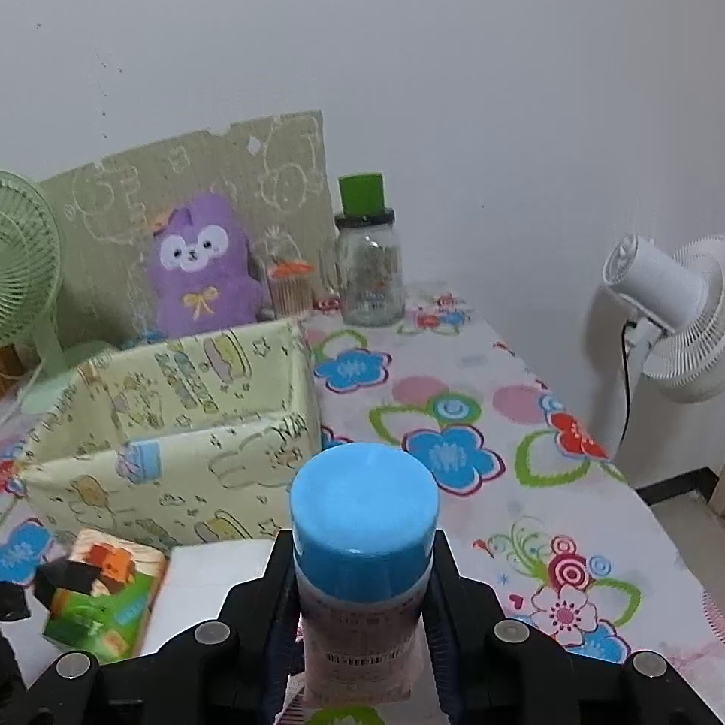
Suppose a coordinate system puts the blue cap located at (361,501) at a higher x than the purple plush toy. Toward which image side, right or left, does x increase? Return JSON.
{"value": "right"}
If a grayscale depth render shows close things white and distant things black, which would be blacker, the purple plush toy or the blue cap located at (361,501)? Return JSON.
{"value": "the purple plush toy"}
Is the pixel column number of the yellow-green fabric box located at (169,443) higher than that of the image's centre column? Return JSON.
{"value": "no"}
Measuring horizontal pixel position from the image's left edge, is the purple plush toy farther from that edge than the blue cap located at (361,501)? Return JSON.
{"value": "no"}
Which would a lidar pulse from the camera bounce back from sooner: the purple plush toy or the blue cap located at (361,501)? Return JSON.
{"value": "the blue cap"}
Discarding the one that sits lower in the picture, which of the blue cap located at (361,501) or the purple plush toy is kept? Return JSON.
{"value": "the purple plush toy"}
